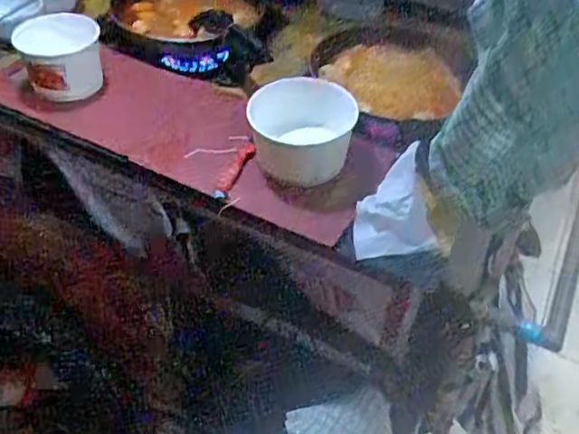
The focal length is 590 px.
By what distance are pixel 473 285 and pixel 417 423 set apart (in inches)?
10.32

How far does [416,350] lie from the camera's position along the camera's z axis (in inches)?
26.29

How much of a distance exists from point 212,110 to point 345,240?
40.0cm

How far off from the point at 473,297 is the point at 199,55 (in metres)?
0.559

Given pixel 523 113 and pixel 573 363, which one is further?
pixel 573 363

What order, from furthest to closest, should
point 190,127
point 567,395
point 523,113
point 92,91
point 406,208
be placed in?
point 567,395, point 190,127, point 92,91, point 406,208, point 523,113

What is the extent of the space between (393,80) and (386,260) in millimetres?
356

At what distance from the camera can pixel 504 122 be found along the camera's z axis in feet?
1.236

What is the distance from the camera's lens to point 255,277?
2.351ft

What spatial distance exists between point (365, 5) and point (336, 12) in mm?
53

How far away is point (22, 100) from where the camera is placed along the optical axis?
74.9cm

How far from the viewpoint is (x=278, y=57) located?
91.6 centimetres

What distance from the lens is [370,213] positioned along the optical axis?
2.115 feet

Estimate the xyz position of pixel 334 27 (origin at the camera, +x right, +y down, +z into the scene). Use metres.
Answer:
(0.070, -0.298, 0.921)

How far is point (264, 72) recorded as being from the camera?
2.989 ft

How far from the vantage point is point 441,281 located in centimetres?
60.6

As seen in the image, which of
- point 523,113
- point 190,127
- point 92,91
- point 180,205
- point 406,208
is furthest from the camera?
point 190,127

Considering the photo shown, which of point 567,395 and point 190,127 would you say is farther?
point 567,395

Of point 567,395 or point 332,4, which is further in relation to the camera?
point 567,395

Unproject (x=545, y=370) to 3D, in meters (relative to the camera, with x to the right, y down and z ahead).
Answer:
(0.675, 0.405, 1.550)

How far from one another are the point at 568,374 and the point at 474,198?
1.291 meters

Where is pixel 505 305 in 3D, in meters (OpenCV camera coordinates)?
(0.212, 0.087, 0.578)

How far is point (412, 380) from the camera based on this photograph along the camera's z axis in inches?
27.38
